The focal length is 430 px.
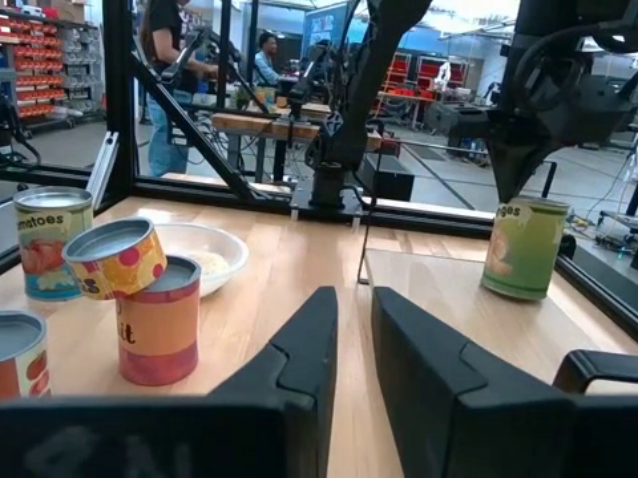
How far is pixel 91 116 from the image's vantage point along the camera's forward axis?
488.3 centimetres

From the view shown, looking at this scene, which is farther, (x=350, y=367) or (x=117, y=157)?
(x=117, y=157)

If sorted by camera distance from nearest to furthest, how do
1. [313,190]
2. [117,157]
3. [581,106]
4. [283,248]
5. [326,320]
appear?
[326,320], [581,106], [283,248], [117,157], [313,190]

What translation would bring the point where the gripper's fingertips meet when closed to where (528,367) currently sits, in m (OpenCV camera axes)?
(0.158, 0.084, 0.236)

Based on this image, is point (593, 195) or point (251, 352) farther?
point (593, 195)

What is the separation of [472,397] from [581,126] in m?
0.35

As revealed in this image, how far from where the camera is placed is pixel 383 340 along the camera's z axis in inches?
3.71

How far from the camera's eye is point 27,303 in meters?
0.41

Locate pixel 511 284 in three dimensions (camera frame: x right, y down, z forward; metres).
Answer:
(0.197, 0.047, 0.444)

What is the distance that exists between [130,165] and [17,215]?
372mm

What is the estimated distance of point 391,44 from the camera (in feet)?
1.94

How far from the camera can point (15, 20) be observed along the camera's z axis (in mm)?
3709

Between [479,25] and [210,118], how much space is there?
3.32 metres

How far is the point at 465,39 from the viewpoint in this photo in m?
4.22

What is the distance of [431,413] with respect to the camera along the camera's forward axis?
2.70 inches

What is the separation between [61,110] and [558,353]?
512.0cm

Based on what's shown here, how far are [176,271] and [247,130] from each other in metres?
1.71

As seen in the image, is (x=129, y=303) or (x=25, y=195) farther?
(x=25, y=195)

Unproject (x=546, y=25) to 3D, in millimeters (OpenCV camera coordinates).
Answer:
(183, -171, 346)

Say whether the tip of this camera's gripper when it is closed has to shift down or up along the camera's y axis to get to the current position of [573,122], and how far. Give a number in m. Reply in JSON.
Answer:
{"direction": "up", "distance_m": 0.110}

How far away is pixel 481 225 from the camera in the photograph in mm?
798

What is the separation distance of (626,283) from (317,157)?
3.24 m

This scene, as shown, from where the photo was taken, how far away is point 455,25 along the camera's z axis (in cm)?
415.1

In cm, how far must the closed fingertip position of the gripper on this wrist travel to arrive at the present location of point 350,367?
29.3

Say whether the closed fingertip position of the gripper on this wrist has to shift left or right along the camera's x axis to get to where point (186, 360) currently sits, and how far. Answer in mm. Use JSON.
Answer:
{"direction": "left", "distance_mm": 115}

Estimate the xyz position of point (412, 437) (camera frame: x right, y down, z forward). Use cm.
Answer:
(1.7, 3.6, 7.8)

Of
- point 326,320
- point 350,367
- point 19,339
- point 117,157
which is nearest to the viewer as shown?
point 326,320
